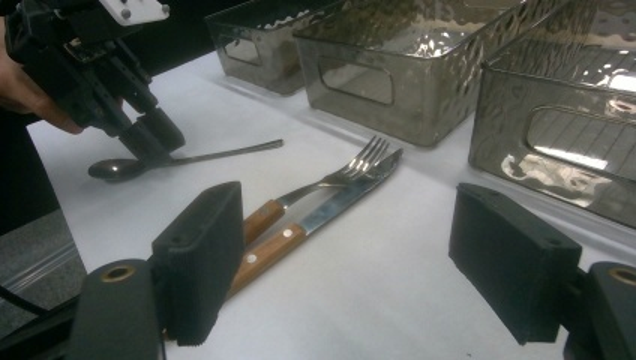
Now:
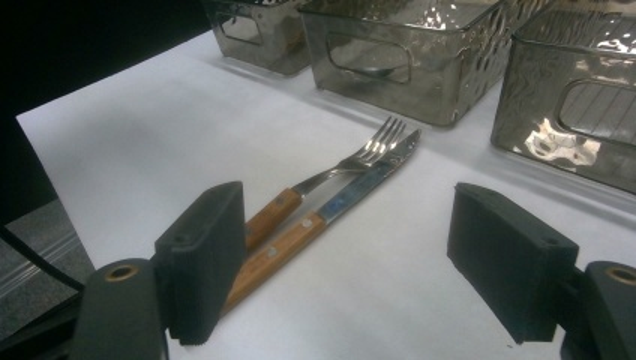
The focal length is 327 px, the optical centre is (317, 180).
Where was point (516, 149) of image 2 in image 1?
[492, 169]
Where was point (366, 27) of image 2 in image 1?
[354, 53]
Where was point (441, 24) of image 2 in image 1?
[435, 51]
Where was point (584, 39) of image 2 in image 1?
[564, 69]
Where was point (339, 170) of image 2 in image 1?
[323, 184]
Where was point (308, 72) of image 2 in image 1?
[302, 93]
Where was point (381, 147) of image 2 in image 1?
[365, 165]
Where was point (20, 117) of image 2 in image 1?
[30, 127]
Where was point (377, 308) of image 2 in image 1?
[348, 315]
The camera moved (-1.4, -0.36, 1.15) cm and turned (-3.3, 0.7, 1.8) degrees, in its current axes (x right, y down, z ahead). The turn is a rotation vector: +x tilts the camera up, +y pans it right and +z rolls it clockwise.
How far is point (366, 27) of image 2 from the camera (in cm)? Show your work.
Match in image 1: (354, 53)
Lens distortion: small
With the camera's turn undone = (354, 53) rotated by (3.3, -0.7, -1.8) degrees = (346, 30)
Disparity in x = 346 - 366 = -20 px
Pixels from centre = 346 - 317 = 29 px
Depth = (focal length × move right - pixels from centre × move ahead) / disparity = (327 × (-1.4) - 29 × 1.15) / (-20) = (-457.8 - 33.35) / (-20) = -491.15 / (-20) = 24.6 cm
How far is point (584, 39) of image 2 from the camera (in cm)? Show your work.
Match in image 1: (564, 69)
Lens distortion: small
With the camera's turn undone = (564, 69) rotated by (3.3, -0.7, -1.8) degrees = (559, 41)
Disparity in x = 559 - 584 = -25 px
Pixels from centre = 559 - 317 = 242 px
Depth = (focal length × move right - pixels from centre × move ahead) / disparity = (327 × (-1.4) - 242 × 1.15) / (-25) = (-457.8 - 278.3) / (-25) = -736.1 / (-25) = 29.4 cm
